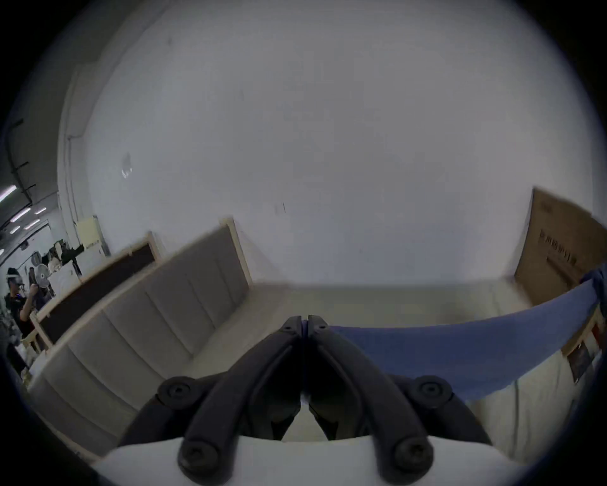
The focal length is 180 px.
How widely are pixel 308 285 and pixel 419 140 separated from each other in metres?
0.78

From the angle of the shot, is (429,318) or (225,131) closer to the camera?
(429,318)

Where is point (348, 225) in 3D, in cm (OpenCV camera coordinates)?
(17.5, -7.1, 68.6)

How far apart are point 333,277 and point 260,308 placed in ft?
1.17

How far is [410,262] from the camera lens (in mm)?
671

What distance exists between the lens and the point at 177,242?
3.290 feet

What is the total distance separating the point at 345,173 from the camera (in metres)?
0.61

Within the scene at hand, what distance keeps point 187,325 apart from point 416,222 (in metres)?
0.94

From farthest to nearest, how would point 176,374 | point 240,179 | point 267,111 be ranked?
point 240,179 → point 267,111 → point 176,374

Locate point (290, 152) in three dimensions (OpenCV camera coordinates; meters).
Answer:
(-0.051, -0.348, 0.625)

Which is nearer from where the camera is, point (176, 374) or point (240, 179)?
point (176, 374)

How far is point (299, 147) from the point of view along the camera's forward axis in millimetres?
610

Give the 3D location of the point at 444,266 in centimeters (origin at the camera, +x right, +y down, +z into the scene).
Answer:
(61.9, 10.0, 63.0)

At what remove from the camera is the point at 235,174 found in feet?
2.35

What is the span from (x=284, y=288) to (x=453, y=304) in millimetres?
773

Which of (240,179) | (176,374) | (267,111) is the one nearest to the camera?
(176,374)

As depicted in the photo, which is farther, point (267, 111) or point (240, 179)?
point (240, 179)

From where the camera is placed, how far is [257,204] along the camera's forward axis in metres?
0.75

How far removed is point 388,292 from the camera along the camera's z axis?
708mm

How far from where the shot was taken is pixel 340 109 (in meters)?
0.52

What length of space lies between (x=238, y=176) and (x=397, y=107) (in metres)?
0.69

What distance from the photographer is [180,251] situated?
555mm

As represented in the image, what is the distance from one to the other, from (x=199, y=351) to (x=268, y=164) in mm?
781
